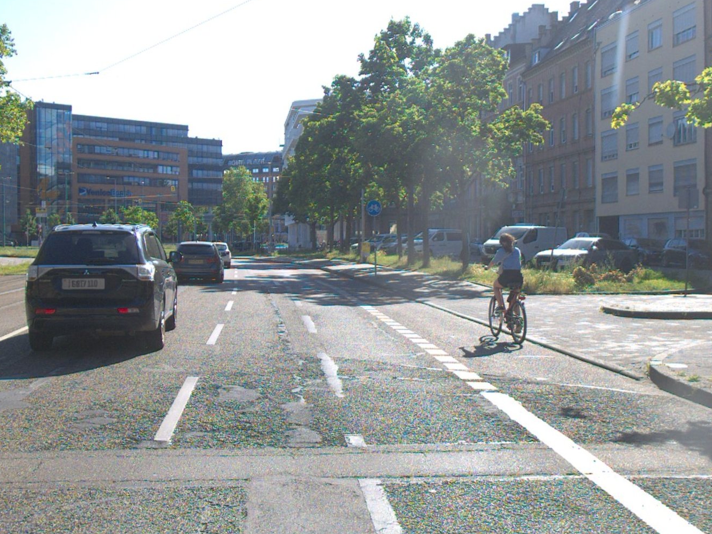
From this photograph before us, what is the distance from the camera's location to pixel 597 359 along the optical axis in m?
11.9

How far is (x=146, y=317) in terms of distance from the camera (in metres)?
10.8

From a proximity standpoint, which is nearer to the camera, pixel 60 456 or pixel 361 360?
pixel 60 456

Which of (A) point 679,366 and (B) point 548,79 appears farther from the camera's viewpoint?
(B) point 548,79

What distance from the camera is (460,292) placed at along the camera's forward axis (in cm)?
2505

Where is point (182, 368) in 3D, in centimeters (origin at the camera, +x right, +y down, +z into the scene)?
(-208, 117, 1039)

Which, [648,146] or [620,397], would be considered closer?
[620,397]

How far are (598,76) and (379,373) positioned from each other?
54.5 metres

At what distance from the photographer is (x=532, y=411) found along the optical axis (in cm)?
822

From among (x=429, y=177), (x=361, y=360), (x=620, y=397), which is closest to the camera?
(x=620, y=397)

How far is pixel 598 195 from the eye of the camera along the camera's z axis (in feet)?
200

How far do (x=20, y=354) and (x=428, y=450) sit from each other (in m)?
7.03

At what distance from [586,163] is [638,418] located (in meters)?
57.3

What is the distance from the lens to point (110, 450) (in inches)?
257

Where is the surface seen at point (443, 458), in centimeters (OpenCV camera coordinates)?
(64, 135, 652)

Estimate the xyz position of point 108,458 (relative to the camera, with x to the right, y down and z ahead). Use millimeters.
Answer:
(-1786, 1317, 6240)

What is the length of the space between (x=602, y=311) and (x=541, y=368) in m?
8.09

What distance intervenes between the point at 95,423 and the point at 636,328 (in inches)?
433

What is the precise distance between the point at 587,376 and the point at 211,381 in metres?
4.49

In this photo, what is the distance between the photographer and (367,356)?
11.8 metres

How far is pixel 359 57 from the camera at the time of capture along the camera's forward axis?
43.4 meters

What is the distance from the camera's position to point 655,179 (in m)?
53.2

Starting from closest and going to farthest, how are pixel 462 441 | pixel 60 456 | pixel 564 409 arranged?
pixel 60 456 → pixel 462 441 → pixel 564 409
